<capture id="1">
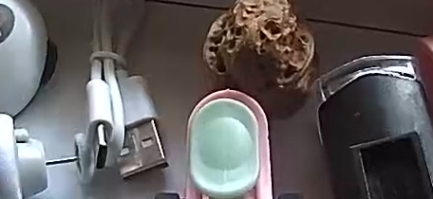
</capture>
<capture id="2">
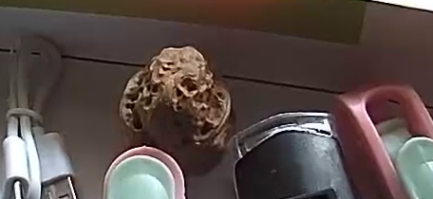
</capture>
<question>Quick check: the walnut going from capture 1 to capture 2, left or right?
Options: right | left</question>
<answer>left</answer>
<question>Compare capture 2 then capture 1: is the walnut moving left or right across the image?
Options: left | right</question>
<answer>right</answer>
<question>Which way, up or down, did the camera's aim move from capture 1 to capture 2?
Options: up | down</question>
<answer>up</answer>
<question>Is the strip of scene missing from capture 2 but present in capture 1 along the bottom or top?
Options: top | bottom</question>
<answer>bottom</answer>
